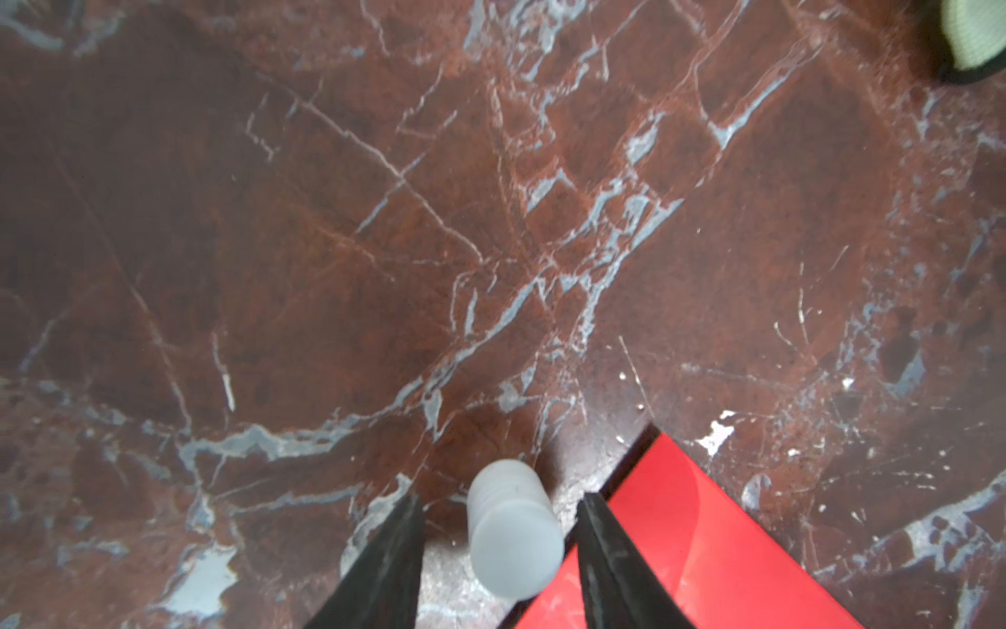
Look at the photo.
How much jaw opening does the whitish ribbed cylinder @ (511, 527) require? Roughly is fine. Answer in a sentence.
Answer: The width across the whitish ribbed cylinder @ (511, 527) works out to 22 millimetres.
